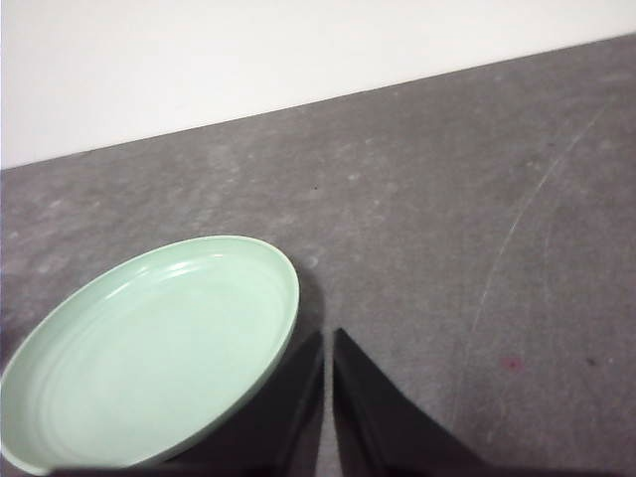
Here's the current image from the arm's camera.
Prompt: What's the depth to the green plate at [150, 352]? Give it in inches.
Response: 12.2in

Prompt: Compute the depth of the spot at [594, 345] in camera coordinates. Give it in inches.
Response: 9.3in

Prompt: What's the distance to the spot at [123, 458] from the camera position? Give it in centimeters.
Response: 24.4cm

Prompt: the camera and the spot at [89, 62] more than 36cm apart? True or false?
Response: true

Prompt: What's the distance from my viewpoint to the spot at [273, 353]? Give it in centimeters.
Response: 24.9cm

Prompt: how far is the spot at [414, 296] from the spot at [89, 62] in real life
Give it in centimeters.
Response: 64.9cm

